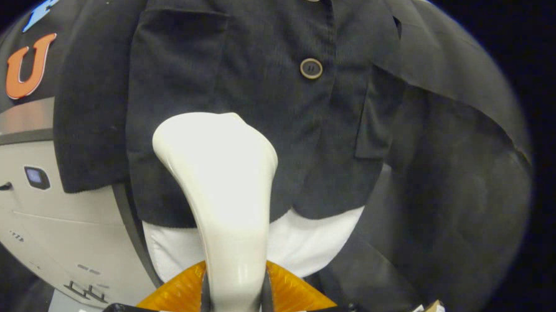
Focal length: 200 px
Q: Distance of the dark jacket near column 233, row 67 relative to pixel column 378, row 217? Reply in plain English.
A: Measured in 3D, the distance from pixel column 378, row 217 to the dark jacket near column 233, row 67 is 35.1 in.
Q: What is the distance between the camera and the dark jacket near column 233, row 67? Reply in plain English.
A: The dark jacket near column 233, row 67 sits 6.2 in from the camera.
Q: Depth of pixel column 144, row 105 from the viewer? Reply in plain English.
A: In this image, the depth of pixel column 144, row 105 is roughly 5.7 in.
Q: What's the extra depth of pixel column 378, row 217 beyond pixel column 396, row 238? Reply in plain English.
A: The additional distance from the camera to pixel column 378, row 217, beyond pixel column 396, row 238, is 5.0 in.
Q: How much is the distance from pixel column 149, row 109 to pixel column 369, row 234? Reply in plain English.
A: Taking depth into account, pixel column 149, row 109 and pixel column 369, row 234 are 38.1 in apart.
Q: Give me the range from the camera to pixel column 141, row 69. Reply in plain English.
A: From the look of it, pixel column 141, row 69 is 5.2 in from the camera.
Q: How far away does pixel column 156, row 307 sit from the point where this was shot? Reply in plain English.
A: Along the camera's viewing axis, pixel column 156, row 307 is 2.1 in out.
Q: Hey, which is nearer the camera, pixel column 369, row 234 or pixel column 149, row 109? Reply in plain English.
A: Of pixel column 369, row 234 and pixel column 149, row 109, the camera is closer to pixel column 149, row 109.
